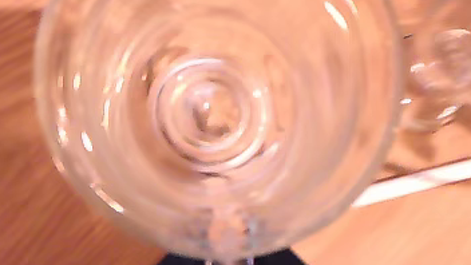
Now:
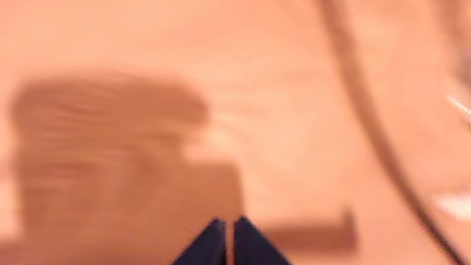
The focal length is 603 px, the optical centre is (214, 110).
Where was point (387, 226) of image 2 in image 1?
out of view
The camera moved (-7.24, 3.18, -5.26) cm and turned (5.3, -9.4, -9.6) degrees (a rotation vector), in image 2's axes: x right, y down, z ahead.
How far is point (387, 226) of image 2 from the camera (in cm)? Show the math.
Same point in image 1: out of view, so can't triangulate
Estimated depth ~ 30.6 cm
